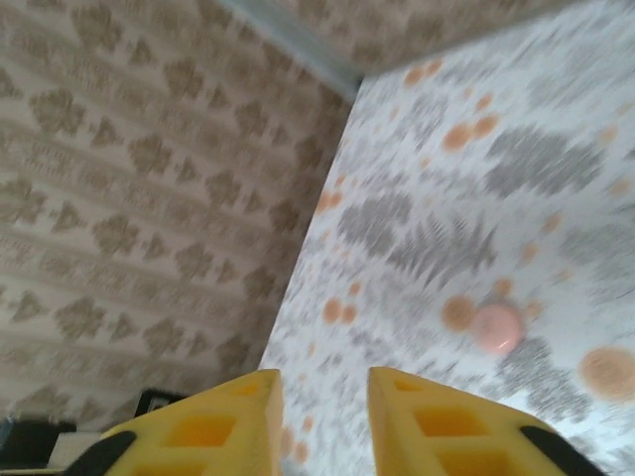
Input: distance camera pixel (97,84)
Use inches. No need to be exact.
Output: 23 inches.
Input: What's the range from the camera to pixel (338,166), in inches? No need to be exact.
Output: 29 inches.
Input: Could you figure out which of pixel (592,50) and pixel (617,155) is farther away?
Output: Pixel (592,50).
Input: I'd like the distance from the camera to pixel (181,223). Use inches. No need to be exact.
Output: 27 inches.
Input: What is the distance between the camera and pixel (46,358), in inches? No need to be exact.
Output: 23 inches.
